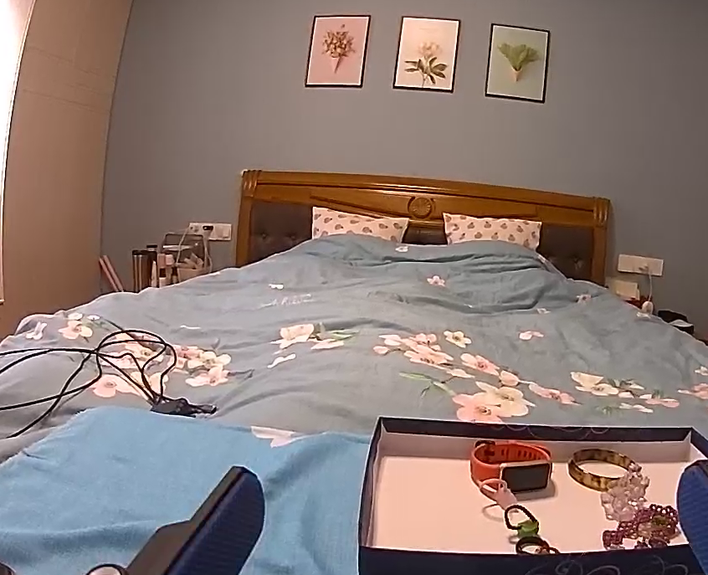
**What depth would a depth sensor at the camera report for the surface at x=358, y=180? A rough figure will do.**
roughly 2.4 meters

**I'd like the distance from the camera to the surface at x=583, y=269. A rough figure will do.**
roughly 2.3 meters

**Looking at this photo, what's the depth of the surface at x=48, y=225? A rough figure will do.**
roughly 2.3 meters

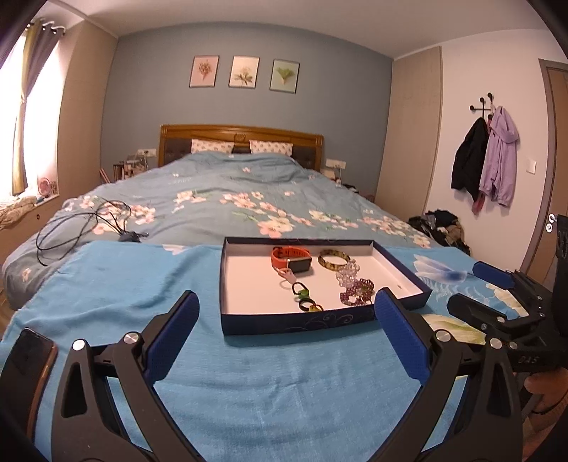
**What depth would a depth sensor at the camera report for the surface at x=420, y=116? A rough figure will do.**
roughly 1.8 meters

**I'd like the distance from the camera to the surface at x=468, y=178. A rough figure will do.**
roughly 1.2 meters

**Looking at this photo, what's the depth of the surface at x=172, y=267? A rough figure will do.**
roughly 0.3 meters

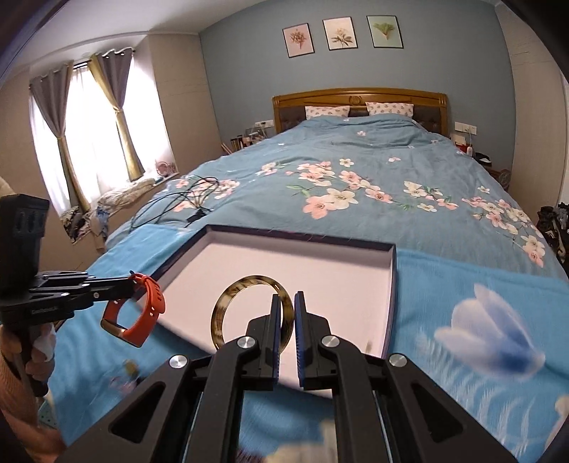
**What depth would a depth sensor at the camera report for the surface at x=370, y=309? A rough figure will do.**
roughly 0.2 meters

**I'd like the distance from the camera to the surface at x=213, y=110. A rough figure will do.**
roughly 2.4 meters

**Looking at this photo, what's the depth of the surface at x=458, y=244? A rough figure will do.**
roughly 0.4 meters

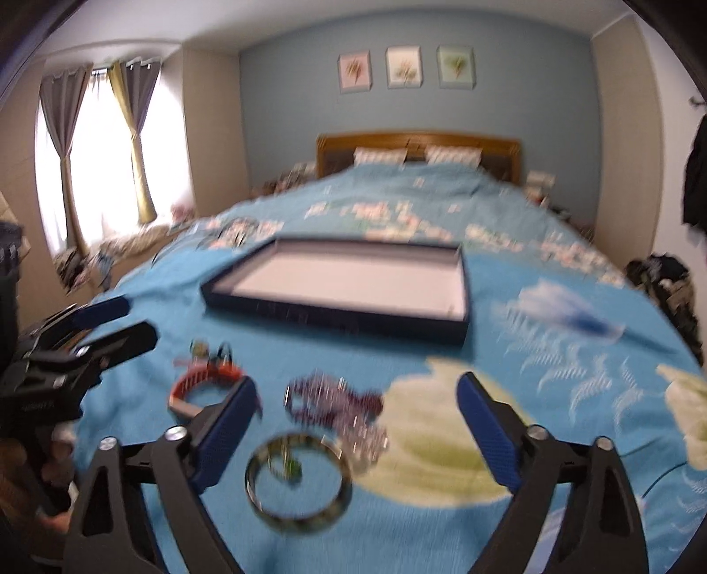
**What depth would a depth sensor at the camera report for the surface at x=161, y=118? A rough figure will do.**
roughly 1.6 meters

**I'd like the distance from the camera to the surface at x=218, y=208. A rough figure will do.**
roughly 2.4 meters

**Looking at this photo, what's the depth of the surface at x=220, y=324? A rough figure will do.**
roughly 0.3 meters

